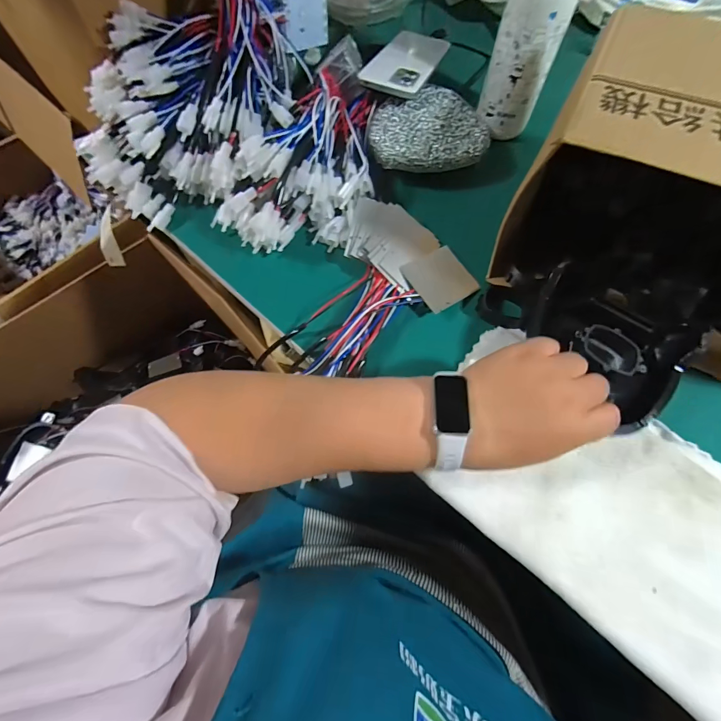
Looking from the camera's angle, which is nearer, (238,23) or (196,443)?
(196,443)

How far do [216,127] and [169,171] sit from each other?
0.065m

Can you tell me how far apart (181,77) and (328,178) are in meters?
0.178

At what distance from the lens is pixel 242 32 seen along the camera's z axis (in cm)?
35.1

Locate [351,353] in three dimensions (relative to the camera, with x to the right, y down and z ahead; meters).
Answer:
(-0.008, -0.006, 0.336)

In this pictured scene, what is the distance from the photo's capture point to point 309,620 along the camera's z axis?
0.218 m

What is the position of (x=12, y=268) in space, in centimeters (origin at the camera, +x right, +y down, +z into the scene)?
(-100.9, -26.8, 106.4)

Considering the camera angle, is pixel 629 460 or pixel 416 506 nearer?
pixel 629 460

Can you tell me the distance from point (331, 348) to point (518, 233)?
0.218 meters

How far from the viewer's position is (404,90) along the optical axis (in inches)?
15.42

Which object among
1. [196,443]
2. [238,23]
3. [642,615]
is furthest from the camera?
[238,23]

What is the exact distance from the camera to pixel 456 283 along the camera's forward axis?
1.224 feet

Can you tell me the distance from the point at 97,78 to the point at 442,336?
44.8cm

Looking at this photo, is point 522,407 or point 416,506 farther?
point 416,506

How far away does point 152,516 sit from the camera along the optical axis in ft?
0.630

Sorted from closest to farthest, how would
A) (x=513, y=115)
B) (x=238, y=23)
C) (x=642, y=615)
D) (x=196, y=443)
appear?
(x=196, y=443) → (x=642, y=615) → (x=238, y=23) → (x=513, y=115)

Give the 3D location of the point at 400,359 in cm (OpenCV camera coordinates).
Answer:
(3.8, -0.1, 34.9)

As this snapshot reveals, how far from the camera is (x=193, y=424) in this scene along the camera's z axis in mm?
237

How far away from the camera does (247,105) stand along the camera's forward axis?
1.202 feet

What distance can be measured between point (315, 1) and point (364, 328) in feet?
1.213

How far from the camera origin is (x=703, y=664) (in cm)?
25.2

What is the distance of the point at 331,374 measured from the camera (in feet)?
1.098

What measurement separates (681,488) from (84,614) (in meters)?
0.396
